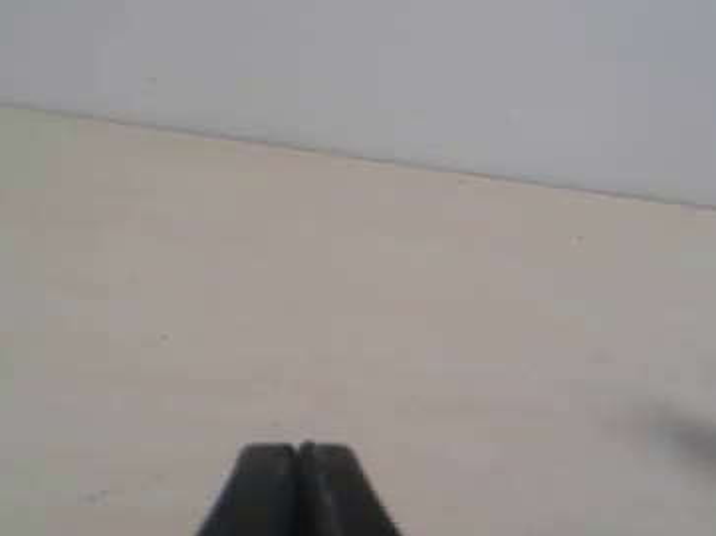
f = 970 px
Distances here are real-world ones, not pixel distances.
The straight-line distance between the point at <605, 407> and the point at <348, 227> is 19.3cm.
The point at <560, 310> lies at roughly 57.1cm from the camera.
Looking through the camera, the point at <348, 227> is about 60.6cm away.
From the viewpoint of this photo, the point at <302, 257> is 56.2cm away.
Between the point at <605, 407> and the point at <346, 187>, the one more in the foreground is the point at <605, 407>.
Between the point at <270, 272> and the point at <92, 388>, the lens is nearest to the point at <92, 388>.
